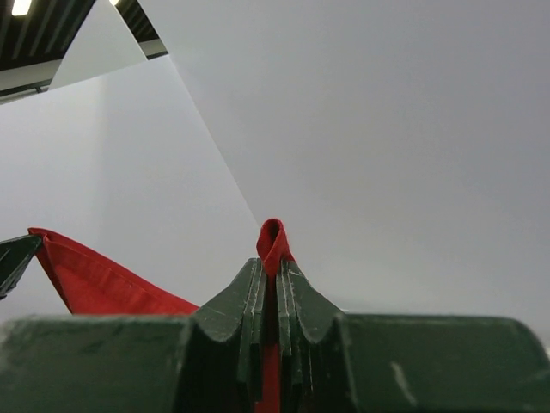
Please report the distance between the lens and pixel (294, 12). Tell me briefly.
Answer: Along the camera's viewing axis, pixel (294, 12) is 673 millimetres out.
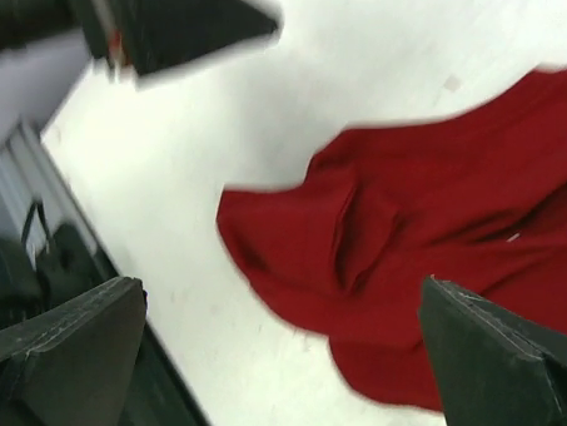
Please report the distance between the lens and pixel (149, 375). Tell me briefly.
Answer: Along the camera's viewing axis, pixel (149, 375) is 470 millimetres out.
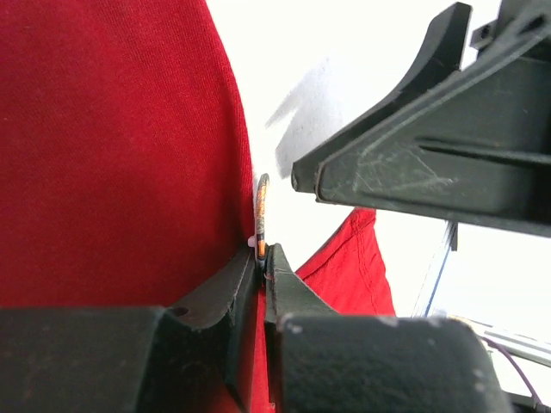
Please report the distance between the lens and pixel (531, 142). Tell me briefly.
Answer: Along the camera's viewing axis, pixel (531, 142) is 111 millimetres out.
